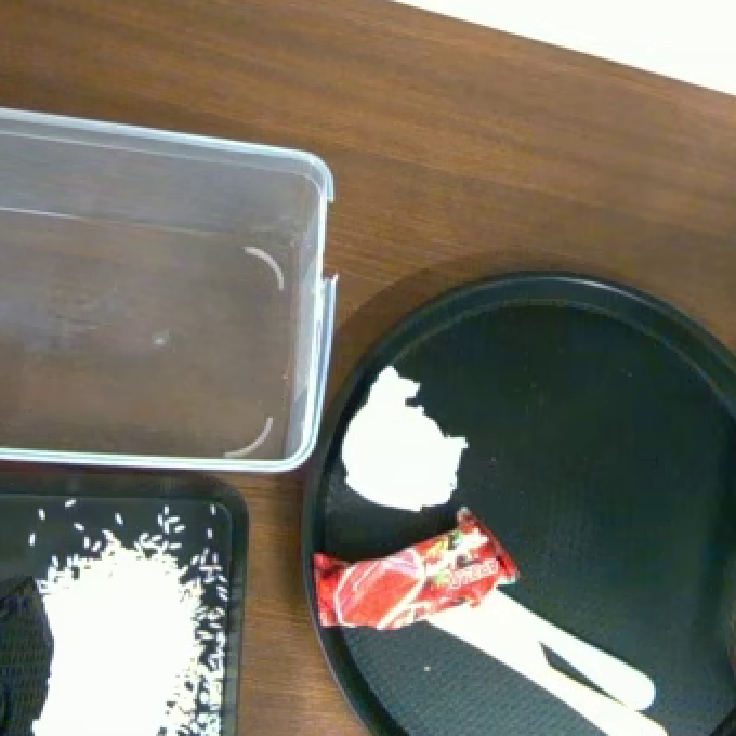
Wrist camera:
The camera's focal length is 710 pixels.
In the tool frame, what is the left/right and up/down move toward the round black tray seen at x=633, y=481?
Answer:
Right: 16.5 cm / down: 22.5 cm.
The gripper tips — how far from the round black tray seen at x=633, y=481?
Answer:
~44.2 cm.
